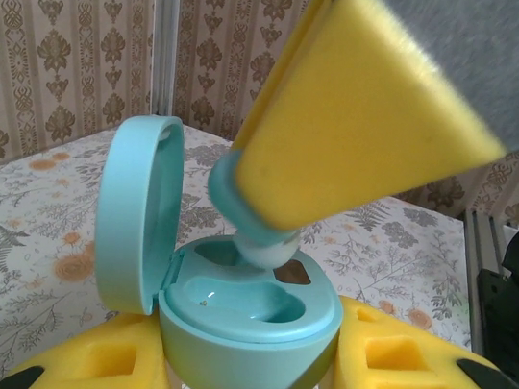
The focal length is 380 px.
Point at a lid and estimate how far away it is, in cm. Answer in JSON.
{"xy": [140, 188], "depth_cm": 5.9}
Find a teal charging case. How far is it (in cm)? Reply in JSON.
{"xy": [250, 332], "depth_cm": 6.4}
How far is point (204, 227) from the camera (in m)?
0.539
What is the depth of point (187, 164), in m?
0.705
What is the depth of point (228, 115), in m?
0.896
